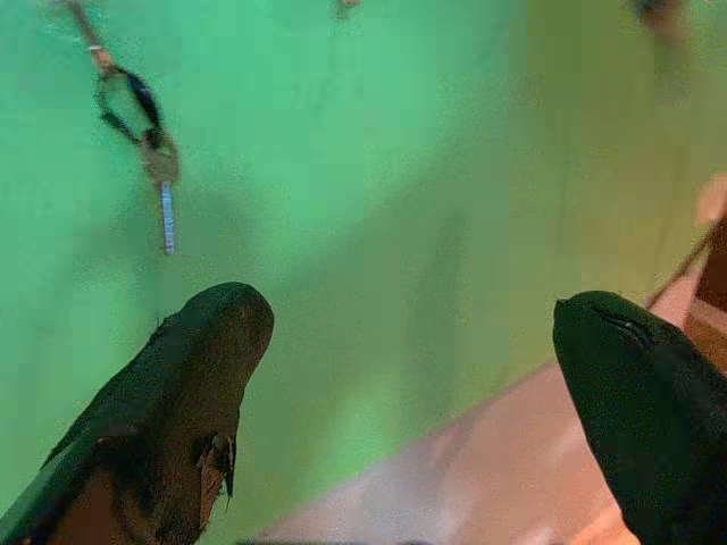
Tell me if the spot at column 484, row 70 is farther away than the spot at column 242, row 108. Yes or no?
Yes.

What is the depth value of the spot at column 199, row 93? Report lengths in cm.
~14.9 centimeters.

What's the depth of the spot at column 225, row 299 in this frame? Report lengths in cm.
~8.7 centimeters.

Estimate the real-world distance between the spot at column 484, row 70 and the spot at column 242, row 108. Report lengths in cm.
~10.3 centimeters.

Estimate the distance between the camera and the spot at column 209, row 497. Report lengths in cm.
~7.3 centimeters.

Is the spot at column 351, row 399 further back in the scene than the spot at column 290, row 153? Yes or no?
Yes.

